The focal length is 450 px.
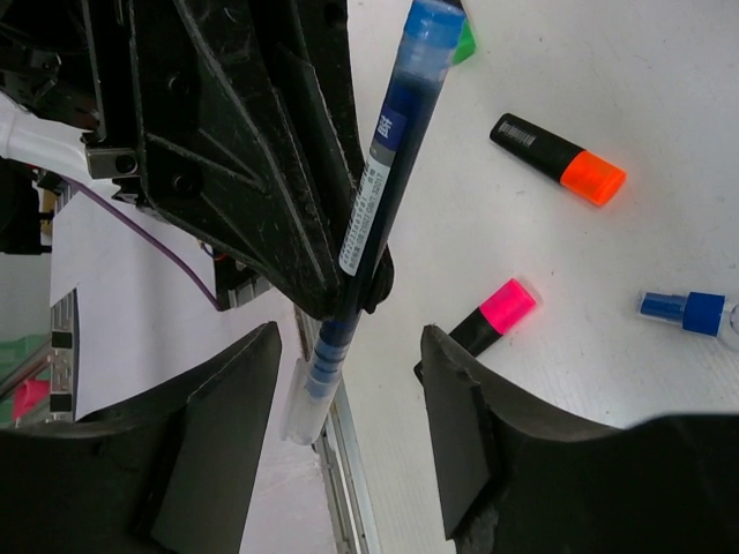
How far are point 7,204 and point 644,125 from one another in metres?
1.886

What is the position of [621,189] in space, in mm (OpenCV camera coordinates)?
(166, -62, 296)

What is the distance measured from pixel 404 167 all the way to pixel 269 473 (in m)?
0.417

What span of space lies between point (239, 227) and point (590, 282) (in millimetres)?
248

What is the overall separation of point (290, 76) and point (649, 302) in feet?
0.783

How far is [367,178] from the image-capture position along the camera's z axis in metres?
0.092

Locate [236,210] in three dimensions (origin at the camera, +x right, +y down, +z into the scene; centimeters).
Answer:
(-3.9, -2.1, 13.1)

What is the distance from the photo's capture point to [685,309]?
24.5cm

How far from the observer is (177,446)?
0.240ft

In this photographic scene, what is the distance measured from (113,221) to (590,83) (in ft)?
2.446

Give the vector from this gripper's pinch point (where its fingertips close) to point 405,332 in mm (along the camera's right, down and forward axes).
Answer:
(36, 24, 227)

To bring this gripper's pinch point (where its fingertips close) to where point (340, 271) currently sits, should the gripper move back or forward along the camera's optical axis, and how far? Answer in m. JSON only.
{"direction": "back", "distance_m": 0.041}

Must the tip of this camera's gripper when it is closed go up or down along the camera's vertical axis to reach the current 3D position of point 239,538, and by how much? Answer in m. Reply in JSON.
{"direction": "down", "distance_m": 0.046}

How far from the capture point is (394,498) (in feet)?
1.161

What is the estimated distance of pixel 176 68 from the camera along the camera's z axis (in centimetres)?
12.7

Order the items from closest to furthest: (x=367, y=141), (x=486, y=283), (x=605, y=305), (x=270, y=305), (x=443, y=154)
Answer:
(x=605, y=305) < (x=486, y=283) < (x=443, y=154) < (x=367, y=141) < (x=270, y=305)

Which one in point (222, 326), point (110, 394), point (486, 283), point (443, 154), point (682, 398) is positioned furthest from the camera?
point (110, 394)

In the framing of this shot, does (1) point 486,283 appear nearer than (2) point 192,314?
Yes

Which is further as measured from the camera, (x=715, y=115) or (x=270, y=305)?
(x=270, y=305)

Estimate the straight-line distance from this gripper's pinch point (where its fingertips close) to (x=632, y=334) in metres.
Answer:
0.213

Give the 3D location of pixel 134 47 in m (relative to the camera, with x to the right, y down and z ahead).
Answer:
(-0.063, -0.063, 0.119)

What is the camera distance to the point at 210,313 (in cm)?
54.5

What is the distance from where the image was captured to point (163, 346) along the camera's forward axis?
1.956 feet

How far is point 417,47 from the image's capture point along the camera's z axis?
0.248 ft

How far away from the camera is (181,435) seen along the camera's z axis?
0.247ft

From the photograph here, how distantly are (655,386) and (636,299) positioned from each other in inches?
2.09

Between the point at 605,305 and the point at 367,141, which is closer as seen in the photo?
the point at 605,305
